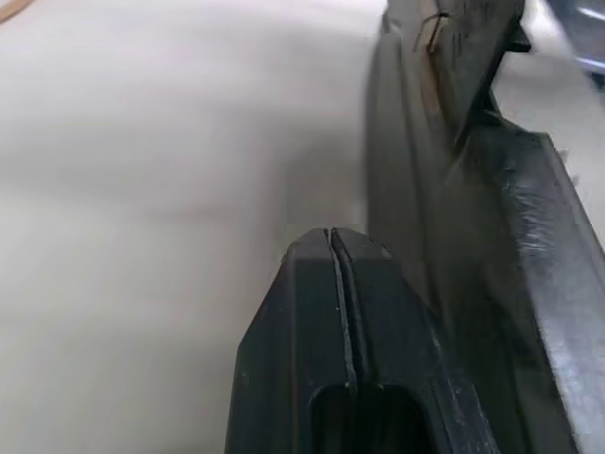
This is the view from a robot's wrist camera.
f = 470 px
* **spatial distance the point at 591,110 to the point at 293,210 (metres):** 0.232
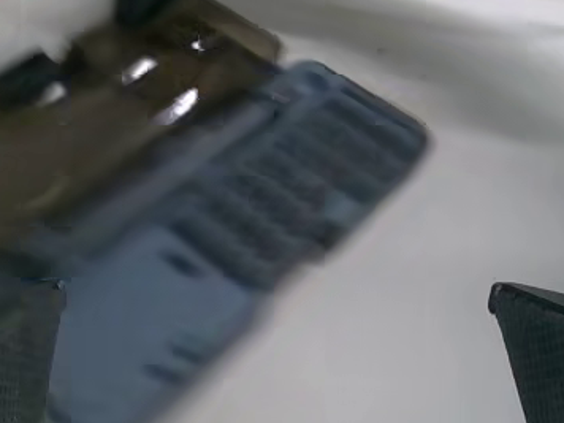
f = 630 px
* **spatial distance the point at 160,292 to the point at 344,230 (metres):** 0.082
